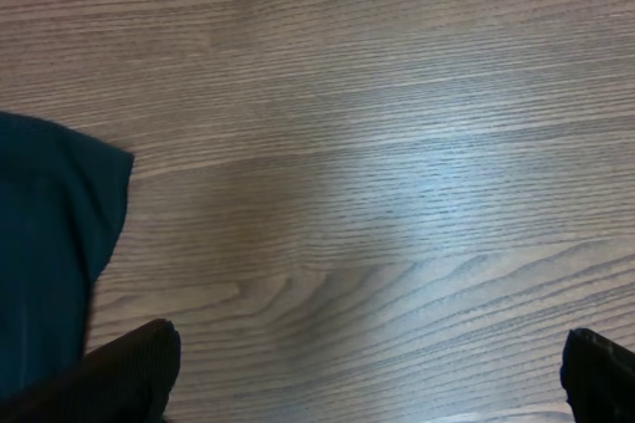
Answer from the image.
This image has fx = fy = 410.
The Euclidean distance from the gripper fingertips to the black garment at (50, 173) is 12 in.
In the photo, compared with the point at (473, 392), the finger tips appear higher.
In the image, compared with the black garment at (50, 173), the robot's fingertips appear lower.
